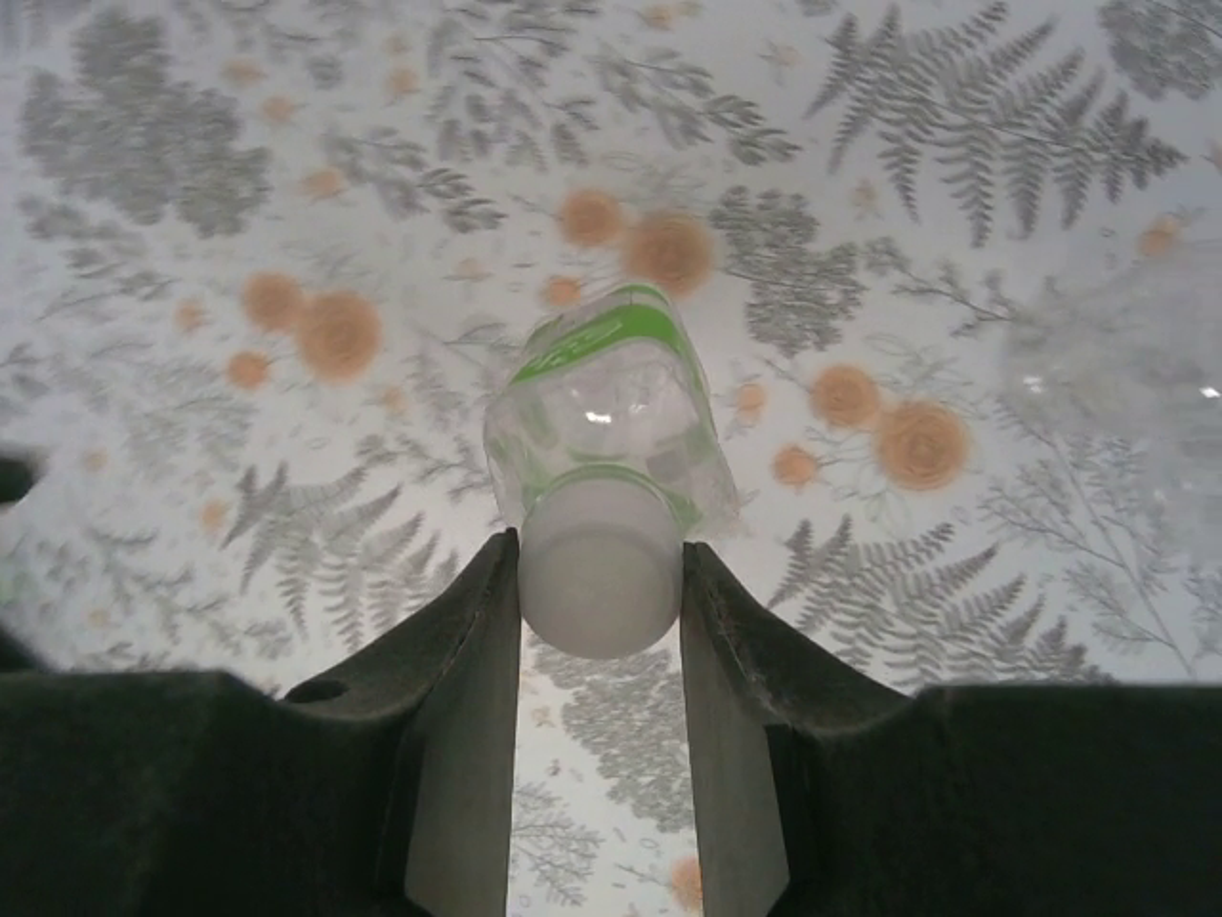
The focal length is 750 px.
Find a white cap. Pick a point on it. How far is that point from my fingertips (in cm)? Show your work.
Where the fingertips would meet: pixel (605, 552), depth ≈ 14.9 cm
White cap: pixel (600, 564), depth ≈ 13.6 cm
Forward = object depth - fingertip depth = 13.6 - 14.9 = -1.3 cm
Right of the fingertips ≈ -0.1 cm
Down from the fingertips ≈ 0.1 cm
Distance = sqrt(forward^2 + right^2 + down^2) = sqrt((-1.3)^2 + (-0.1)^2 + 0.1^2) = 1.3 cm
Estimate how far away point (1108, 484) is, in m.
0.330
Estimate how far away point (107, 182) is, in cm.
40.5
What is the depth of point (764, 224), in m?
0.348
